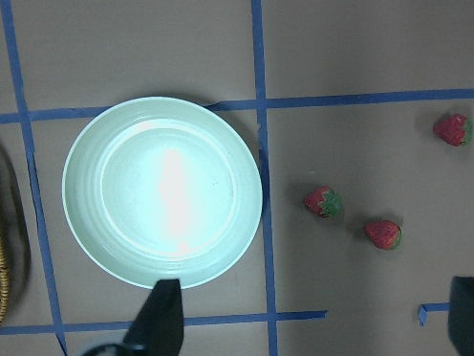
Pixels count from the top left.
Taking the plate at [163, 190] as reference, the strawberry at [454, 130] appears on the right side in the photo.
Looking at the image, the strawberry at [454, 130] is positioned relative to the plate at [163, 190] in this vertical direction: up.
